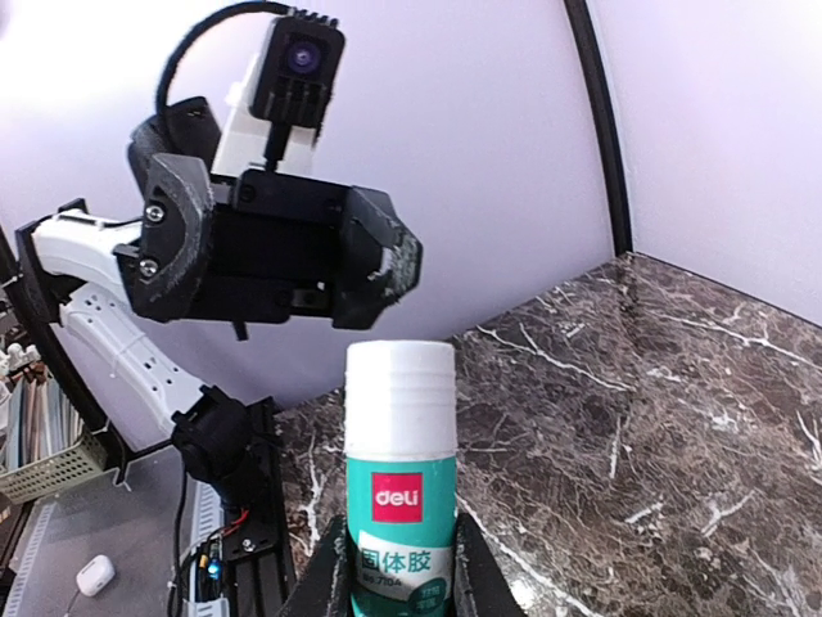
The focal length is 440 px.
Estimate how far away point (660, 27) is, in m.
0.492
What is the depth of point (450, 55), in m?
0.595
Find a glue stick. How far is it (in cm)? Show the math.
Position in the image: (401, 392)
Edge pixels: (347, 478), (455, 478)
Size in the image = 455 - 347 = 108 px
Actual size ~ 2.2 cm
Depth = focal length * actual size / size in the image = 440 * 2.2 / 108 = 9.0 cm
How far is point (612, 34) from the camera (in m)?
0.591
